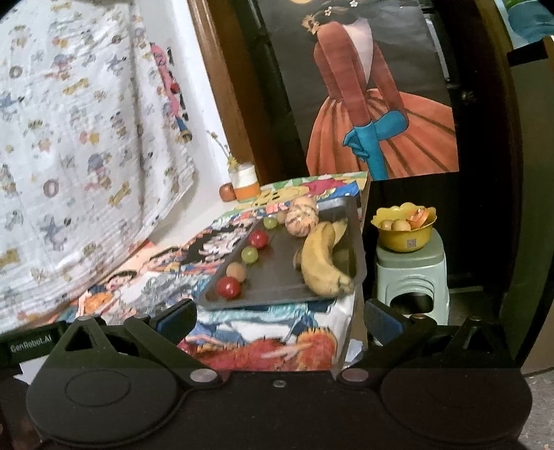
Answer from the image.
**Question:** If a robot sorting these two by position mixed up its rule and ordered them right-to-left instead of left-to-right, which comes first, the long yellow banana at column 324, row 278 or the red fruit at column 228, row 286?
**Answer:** The long yellow banana

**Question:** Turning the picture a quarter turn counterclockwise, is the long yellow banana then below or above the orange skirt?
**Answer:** Below

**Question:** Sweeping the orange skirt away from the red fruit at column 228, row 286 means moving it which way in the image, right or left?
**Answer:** Right

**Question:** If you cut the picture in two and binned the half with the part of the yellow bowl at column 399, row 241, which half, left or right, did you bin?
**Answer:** Right

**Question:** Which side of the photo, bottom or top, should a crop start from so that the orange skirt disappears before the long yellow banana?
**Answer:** Top

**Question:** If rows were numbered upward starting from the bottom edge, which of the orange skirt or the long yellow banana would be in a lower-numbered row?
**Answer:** The long yellow banana

